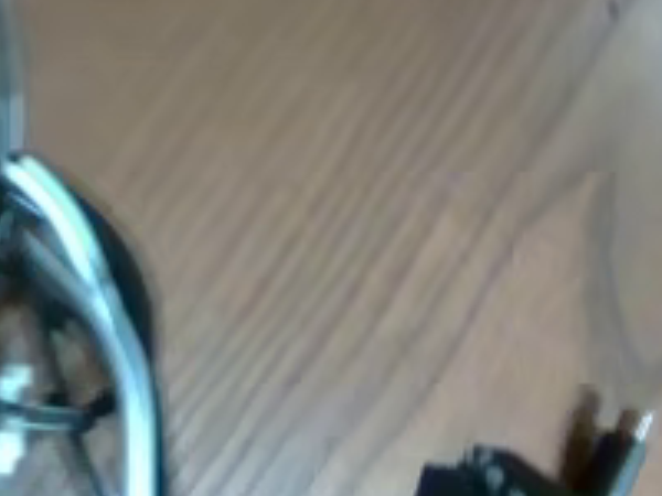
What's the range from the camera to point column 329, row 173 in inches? Estimated at 9.7 inches.
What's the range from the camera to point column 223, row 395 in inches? Estimated at 8.9 inches.
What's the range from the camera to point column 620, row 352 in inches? Estimated at 11.5 inches.
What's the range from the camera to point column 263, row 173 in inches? Estimated at 9.3 inches.
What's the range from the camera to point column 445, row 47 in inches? Estimated at 10.6 inches.
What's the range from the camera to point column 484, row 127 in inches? Estimated at 10.8 inches.
